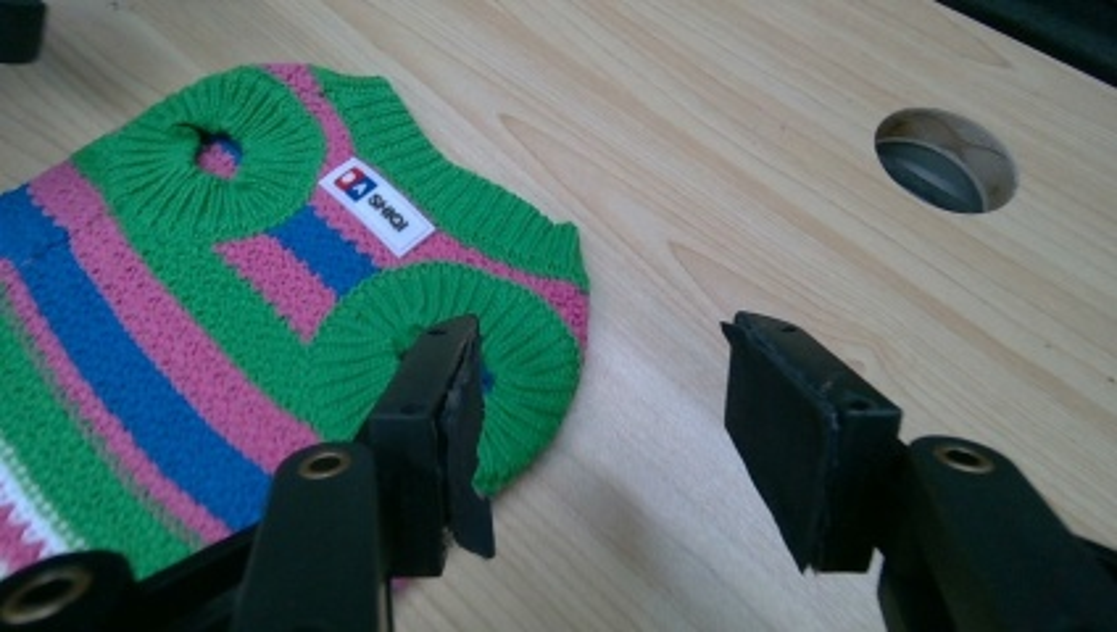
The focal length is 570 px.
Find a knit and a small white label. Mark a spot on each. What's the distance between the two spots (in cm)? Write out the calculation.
Knit: at (214, 309), depth: about 15.6 cm
Small white label: at (359, 188), depth: about 17.7 cm
Offset across the image: about 5.0 cm
Depth offset = 17.7 - 15.6 = 2.1 cm
Total distance = sqrt(offset across the image^2 + depth offset^2) = sqrt(5.0^2 + 2.1^2) = 5.4 cm
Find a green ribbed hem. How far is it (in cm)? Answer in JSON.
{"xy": [493, 222], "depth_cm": 17.6}
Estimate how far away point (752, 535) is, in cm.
13.9
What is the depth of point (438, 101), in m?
0.20
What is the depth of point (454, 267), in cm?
16.5
